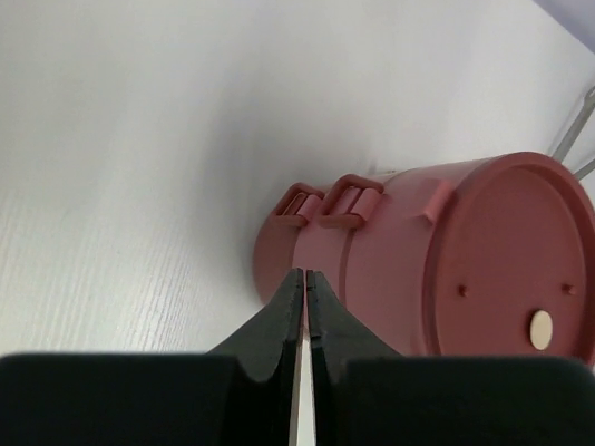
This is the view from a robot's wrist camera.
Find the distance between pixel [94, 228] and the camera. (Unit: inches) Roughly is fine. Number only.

13

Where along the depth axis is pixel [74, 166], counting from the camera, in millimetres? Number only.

330

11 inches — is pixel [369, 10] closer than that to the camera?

No

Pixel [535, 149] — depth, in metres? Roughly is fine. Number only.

0.58

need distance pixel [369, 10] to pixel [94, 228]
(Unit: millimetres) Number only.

346

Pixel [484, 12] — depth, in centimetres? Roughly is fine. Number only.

54

